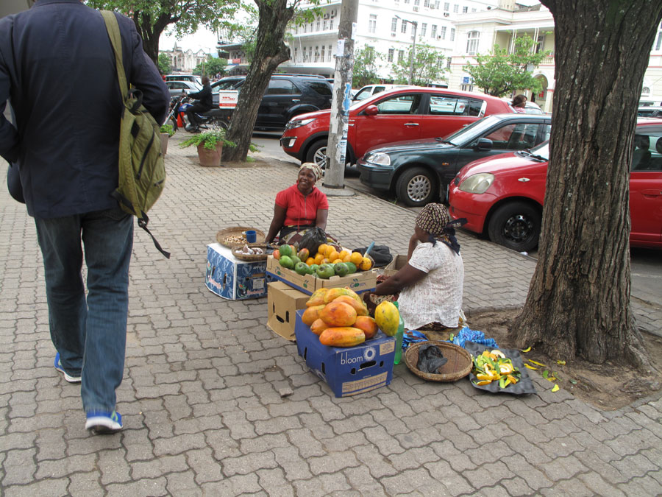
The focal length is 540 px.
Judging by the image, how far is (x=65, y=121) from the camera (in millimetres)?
2391

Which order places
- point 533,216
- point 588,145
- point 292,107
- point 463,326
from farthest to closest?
point 292,107 → point 533,216 → point 463,326 → point 588,145

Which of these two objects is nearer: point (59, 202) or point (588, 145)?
point (59, 202)

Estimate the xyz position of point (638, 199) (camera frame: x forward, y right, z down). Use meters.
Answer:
(6.53, 3.72, -0.59)

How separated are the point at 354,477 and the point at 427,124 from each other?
30.1 feet

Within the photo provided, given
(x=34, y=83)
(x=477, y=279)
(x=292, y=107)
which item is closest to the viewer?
(x=34, y=83)

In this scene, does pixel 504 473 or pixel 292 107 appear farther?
pixel 292 107

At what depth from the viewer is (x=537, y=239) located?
7152mm

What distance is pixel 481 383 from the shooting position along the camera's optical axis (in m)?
3.50

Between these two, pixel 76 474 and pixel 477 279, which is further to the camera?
pixel 477 279

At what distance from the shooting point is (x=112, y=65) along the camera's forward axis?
2436mm

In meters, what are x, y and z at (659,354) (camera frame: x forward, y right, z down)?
(4.15, 2.53, 0.82)

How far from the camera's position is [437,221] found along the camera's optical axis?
4.03 metres

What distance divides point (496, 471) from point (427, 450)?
36 cm

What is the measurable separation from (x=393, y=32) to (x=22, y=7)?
206 ft

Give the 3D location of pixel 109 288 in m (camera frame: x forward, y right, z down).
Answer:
(2.64, -1.08, 0.20)

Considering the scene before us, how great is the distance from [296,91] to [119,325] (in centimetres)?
1486

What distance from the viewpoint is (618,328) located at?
3.82 meters

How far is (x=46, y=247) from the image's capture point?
8.55 feet

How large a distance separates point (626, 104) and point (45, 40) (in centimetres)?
341

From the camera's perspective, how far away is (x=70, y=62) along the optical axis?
2346 mm

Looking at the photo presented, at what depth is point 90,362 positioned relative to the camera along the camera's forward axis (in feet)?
8.56

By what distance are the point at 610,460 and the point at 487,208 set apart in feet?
14.8
